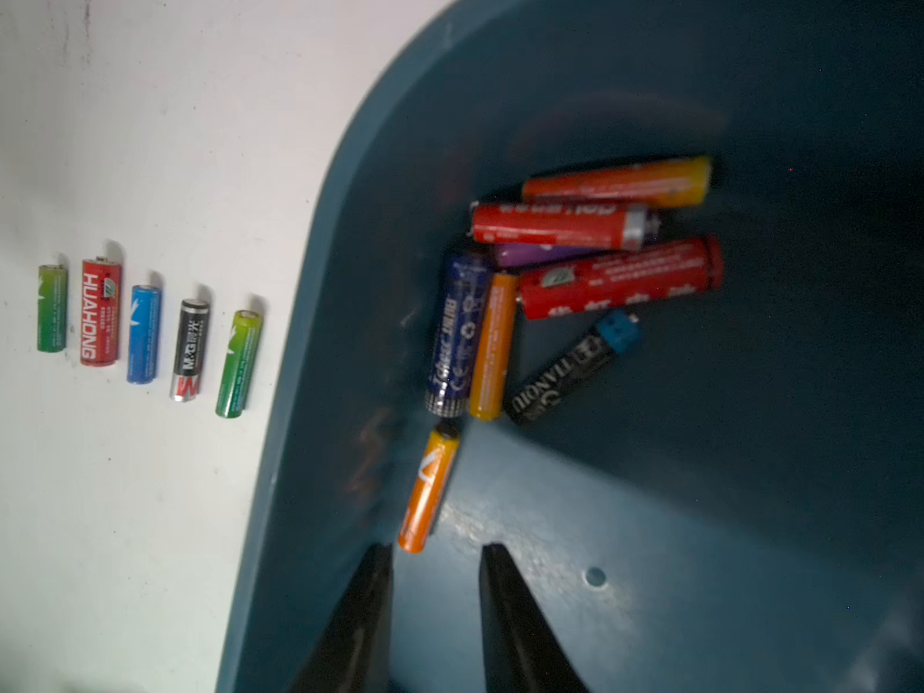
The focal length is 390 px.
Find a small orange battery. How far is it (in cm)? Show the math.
Position in the image: (428, 490)
Edges: (408, 552), (450, 424)
Size in the image = √((450 - 408)² + (552 - 424)²) = 135 px
Real size ≈ 4.7 cm
Depth = focal length × real size / size in the image = 390 × 4.7 / 135 = 13.6 cm
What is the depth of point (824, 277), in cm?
9.3
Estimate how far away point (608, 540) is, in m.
0.12
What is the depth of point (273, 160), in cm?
14.3
